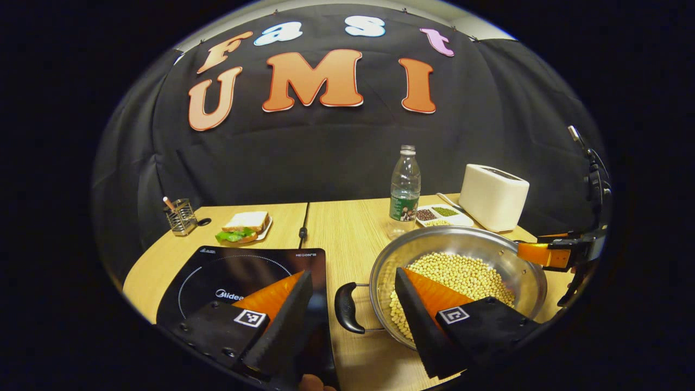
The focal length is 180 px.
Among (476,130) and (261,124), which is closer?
(261,124)

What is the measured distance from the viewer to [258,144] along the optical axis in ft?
1.841

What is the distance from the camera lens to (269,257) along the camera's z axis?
235mm

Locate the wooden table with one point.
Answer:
[347, 228]

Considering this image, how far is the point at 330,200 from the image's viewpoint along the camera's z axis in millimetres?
685

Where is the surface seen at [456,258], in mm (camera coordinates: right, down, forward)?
(199, 125, 254)

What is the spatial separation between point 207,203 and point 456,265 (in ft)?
3.156

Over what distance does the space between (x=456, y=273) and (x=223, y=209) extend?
70.4cm

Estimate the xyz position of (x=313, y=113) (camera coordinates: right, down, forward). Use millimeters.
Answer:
(-121, -340, 540)

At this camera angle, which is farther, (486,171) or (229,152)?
(229,152)

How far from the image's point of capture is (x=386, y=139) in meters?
0.611

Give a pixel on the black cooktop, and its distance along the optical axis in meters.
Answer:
(238, 272), 0.194 meters

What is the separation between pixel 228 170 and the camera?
1.928 ft

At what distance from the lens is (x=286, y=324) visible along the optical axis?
0.071 m

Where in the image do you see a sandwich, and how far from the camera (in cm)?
(243, 225), 34.9 cm

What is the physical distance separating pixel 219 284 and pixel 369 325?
0.212 meters

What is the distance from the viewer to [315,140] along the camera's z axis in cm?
58.3

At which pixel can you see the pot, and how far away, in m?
(459, 277), 0.212 m

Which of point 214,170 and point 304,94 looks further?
point 214,170

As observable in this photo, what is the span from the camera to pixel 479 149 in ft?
2.082

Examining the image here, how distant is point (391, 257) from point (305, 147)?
0.519m
